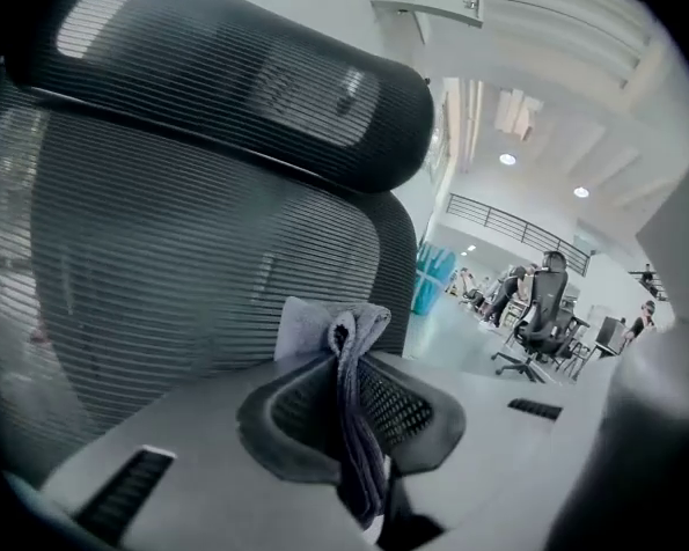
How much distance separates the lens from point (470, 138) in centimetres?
367.2

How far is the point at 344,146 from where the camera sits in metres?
0.116

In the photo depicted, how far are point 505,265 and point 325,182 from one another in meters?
7.628

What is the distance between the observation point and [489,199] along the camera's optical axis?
484.8cm

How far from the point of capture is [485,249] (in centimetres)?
536.7

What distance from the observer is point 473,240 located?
18.191 ft

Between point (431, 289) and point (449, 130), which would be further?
point (449, 130)

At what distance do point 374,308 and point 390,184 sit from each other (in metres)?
0.108

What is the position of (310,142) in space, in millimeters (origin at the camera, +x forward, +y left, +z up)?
(108, 25, 97)

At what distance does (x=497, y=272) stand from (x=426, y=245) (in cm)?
560.0

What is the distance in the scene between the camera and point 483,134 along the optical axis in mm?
3589

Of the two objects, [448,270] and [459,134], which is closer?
[448,270]

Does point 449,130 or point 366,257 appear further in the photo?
point 449,130

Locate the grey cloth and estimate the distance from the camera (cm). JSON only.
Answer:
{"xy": [320, 327], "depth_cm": 11.4}

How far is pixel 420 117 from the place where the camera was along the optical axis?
0.367ft

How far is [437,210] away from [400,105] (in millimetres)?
6450

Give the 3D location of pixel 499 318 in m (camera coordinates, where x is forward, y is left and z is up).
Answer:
(2.647, -2.897, -0.849)

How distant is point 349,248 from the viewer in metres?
0.170
